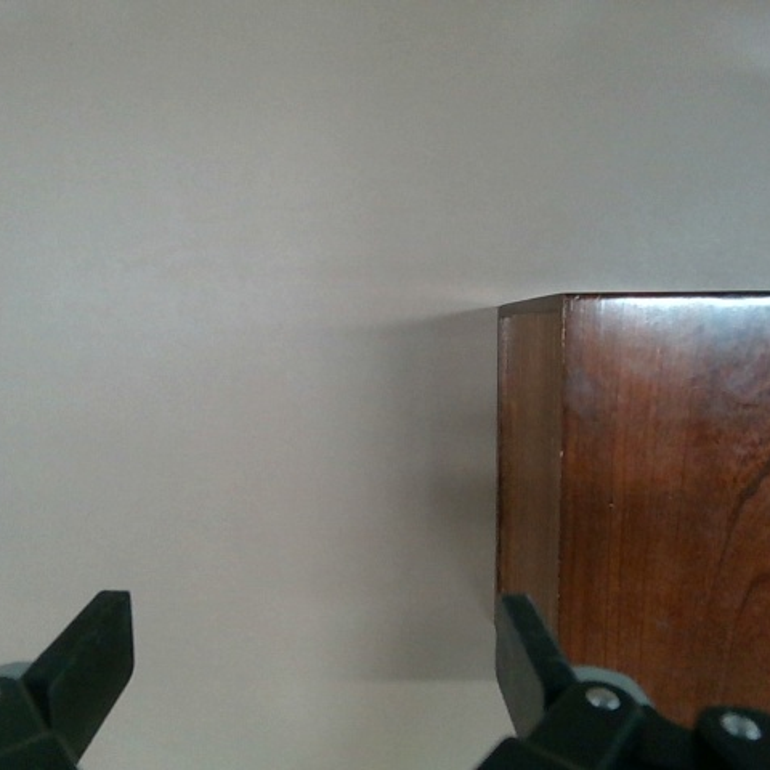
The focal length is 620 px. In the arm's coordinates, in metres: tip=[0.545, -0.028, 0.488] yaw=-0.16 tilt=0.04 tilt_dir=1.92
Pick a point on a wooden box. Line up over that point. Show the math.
Wooden box: pixel (680, 429)
Where the gripper would land: (354, 426)
Offset right in the image ≈ 0.236 m
Offset up in the image ≈ 0.016 m
Image right, in the arm's axes = (cos(yaw), sin(yaw)) = (cos(-0.16), sin(-0.16)) = (0.987, -0.159)
Image up, in the arm's axes = (-sin(yaw), cos(yaw)) = (0.159, 0.987)
Move = offset right × image right + offset up × image up = 0.236 × (0.987, -0.159) + 0.016 × (0.159, 0.987) = (0.235, -0.022) m
Target = tip + move = (0.545, -0.028) + (0.235, -0.022) = (0.780, -0.050) m
Length of the move = √(0.235² + (-0.022)²) = 0.236 m
Lined up to begin with (within 0.02 m)? 0.236 ≥ 0.02, so no
